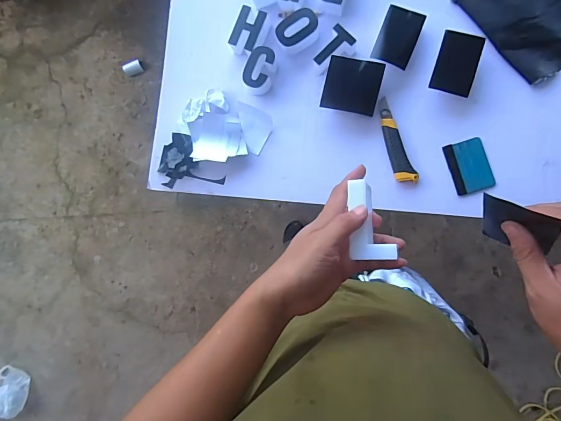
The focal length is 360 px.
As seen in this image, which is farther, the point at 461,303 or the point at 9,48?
the point at 9,48

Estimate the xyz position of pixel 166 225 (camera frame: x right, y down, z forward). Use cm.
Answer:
(-47.2, 6.3, 151.4)

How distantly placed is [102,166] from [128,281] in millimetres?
516

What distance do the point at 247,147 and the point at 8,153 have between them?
4.848 feet

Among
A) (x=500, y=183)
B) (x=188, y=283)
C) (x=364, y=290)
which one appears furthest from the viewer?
(x=188, y=283)

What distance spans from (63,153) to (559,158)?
5.799ft

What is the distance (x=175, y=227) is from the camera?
58.73 inches

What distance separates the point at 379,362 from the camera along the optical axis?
12.77 inches

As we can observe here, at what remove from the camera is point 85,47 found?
164.4 cm

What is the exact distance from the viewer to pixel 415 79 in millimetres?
668

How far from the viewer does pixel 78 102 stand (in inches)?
65.01

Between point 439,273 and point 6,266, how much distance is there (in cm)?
182.1

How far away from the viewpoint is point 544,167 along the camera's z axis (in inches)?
25.55

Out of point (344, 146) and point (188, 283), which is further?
point (188, 283)

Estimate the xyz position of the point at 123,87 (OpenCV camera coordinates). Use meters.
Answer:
(-0.696, -0.546, 1.624)

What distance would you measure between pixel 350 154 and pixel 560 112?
383mm

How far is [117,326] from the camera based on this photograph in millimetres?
1557

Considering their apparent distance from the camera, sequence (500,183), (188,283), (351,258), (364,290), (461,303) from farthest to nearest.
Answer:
(188,283) > (461,303) > (500,183) > (364,290) > (351,258)

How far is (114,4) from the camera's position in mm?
1653

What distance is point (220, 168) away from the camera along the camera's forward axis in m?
0.732

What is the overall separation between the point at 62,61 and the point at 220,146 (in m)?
1.416

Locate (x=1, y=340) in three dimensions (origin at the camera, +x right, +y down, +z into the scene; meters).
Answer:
(-1.216, 0.566, 1.610)

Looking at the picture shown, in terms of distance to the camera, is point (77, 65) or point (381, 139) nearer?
point (381, 139)
